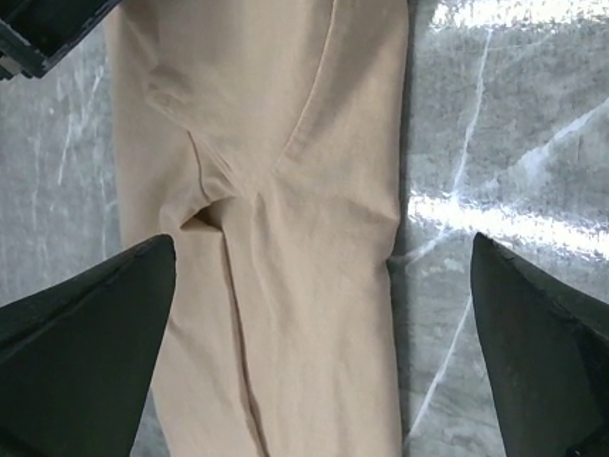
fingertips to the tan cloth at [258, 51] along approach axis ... 12 cm.
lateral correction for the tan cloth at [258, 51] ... Left.
